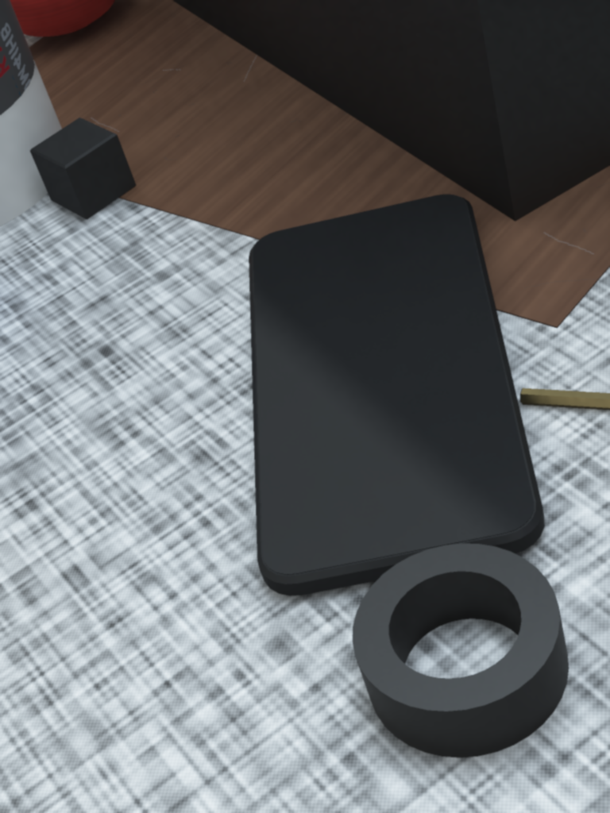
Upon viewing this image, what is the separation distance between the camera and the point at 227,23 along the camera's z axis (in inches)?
24.46

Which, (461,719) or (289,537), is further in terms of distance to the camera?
(289,537)

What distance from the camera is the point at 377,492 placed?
395mm

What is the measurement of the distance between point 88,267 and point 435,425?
17.3 cm

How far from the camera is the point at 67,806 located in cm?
35.5

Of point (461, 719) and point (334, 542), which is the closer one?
point (461, 719)

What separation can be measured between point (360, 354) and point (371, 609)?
0.109m

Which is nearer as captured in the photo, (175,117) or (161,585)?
(161,585)

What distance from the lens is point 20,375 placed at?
487mm

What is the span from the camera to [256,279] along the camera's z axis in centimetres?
48.0

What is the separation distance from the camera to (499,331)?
434 millimetres

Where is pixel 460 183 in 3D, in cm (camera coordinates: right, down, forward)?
(5.5, -7.8, 50.5)

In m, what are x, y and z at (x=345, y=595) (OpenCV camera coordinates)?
(0.011, 0.050, 0.383)

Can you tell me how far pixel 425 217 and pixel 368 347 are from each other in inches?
2.58

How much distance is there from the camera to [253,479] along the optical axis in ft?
1.389

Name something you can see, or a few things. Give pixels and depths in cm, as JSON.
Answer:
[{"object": "cube", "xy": [83, 167], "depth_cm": 53.6}]

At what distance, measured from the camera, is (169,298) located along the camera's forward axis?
499mm

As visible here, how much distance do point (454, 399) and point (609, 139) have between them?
129 mm
